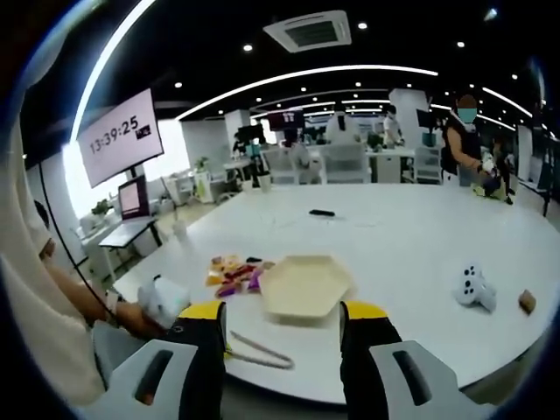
Q1. What depth does the camera see the tray seen at column 302, row 284 at, in centimeters? Answer in JSON.
A1. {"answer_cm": 42.8}

Q2. Which has the lower depth value, the point at column 399, row 298 or the snack packets seen at column 232, row 269? Answer in JSON.
A2. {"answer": "point at column 399, row 298"}

Q3. What's the camera's distance to the point at column 326, row 206, in centimeters? Answer in JSON.
A3. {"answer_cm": 88.1}

Q4. Distance of the point at column 286, row 149 from camera < 91 cm? Answer in JSON.
A4. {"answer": false}

Q5. depth from camera for the point at column 143, row 199
Measure in centimeters. Answer in JSON.
A5. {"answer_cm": 77.2}

Q6. Is the camera more than 200 cm away from the point at column 405, row 146? Answer in JSON.
A6. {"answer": true}

Q7. Need depth of the point at column 340, row 89 from the camera. Measure in centimeters. Answer in JSON.
A7. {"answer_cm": 441.3}

